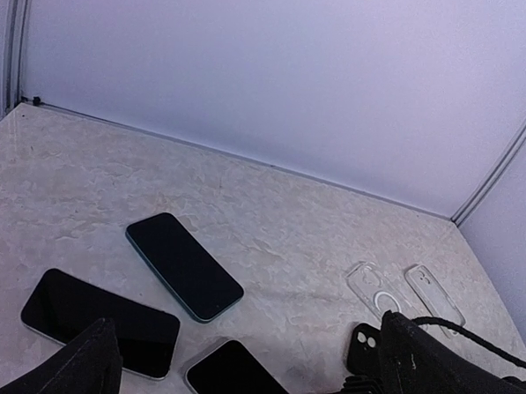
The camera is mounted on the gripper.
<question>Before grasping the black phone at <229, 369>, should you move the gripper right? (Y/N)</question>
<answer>N</answer>
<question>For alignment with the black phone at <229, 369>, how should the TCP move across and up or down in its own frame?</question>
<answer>left 1.6 centimetres, down 18.3 centimetres</answer>
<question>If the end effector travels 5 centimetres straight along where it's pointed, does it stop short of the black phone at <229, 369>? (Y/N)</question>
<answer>Y</answer>
